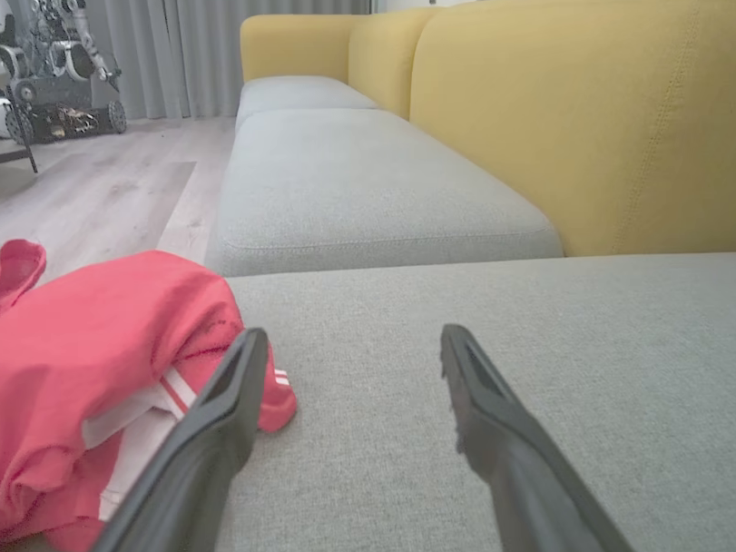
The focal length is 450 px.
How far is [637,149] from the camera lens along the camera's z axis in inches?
24.90

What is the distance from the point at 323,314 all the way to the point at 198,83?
11.725ft

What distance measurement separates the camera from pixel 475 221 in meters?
0.695

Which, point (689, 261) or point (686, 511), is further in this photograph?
point (689, 261)

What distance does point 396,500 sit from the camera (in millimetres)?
230

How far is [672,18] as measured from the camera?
588 mm

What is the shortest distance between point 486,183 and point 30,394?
79.0 centimetres

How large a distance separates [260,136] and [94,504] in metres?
1.074

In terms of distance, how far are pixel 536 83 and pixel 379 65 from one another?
1231mm

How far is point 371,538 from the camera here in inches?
8.36

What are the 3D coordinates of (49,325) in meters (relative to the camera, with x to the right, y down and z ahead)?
(-0.173, 0.027, 0.230)

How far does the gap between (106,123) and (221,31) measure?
1.095 meters

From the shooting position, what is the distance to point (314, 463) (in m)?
0.248

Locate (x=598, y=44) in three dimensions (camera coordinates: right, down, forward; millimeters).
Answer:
(349, -352, 693)

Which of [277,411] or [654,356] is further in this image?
[654,356]

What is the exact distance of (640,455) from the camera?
10.16 inches

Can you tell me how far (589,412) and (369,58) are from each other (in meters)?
2.111

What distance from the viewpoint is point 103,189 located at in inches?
73.88

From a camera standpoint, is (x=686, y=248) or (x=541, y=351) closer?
(x=541, y=351)

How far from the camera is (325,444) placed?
0.260 metres

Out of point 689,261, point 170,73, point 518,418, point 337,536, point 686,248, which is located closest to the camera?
point 518,418

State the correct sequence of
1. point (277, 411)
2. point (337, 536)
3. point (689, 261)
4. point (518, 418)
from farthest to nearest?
point (689, 261), point (277, 411), point (337, 536), point (518, 418)

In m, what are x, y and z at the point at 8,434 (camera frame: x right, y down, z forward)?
(-0.164, 0.072, 0.188)
